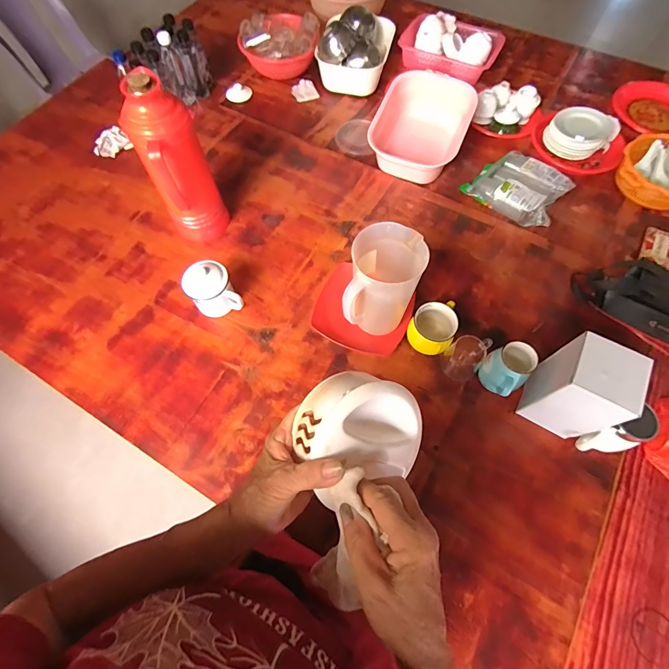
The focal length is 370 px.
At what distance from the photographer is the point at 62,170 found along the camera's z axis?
113.8cm

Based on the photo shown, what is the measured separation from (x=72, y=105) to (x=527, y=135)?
1.415 m

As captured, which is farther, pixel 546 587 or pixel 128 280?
pixel 128 280

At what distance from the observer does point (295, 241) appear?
37.37 inches

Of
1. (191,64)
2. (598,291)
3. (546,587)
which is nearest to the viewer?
(546,587)

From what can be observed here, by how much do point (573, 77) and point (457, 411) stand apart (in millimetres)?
1228

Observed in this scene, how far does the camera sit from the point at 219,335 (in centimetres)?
83.4

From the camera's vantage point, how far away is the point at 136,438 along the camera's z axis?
29.30 inches

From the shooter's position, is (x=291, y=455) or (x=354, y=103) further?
(x=354, y=103)

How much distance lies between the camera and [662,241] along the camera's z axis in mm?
917

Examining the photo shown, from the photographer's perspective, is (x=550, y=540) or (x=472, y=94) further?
(x=472, y=94)

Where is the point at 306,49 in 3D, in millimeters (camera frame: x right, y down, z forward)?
(-88, -906, 1177)

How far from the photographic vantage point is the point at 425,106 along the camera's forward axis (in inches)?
40.07

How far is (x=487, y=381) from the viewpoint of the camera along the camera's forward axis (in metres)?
0.748

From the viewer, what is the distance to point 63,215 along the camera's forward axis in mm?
1032

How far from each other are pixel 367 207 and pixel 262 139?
1.383ft

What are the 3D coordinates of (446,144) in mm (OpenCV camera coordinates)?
(318, -542, 1055)

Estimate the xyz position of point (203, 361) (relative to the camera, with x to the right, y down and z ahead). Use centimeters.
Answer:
(-28.8, 5.8, 81.1)

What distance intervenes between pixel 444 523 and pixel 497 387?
272 mm

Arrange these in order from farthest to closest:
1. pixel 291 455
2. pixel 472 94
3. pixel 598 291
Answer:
pixel 472 94, pixel 598 291, pixel 291 455

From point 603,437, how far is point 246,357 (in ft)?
2.281

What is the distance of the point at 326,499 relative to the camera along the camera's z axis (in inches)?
12.12

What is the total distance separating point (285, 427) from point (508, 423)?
570mm
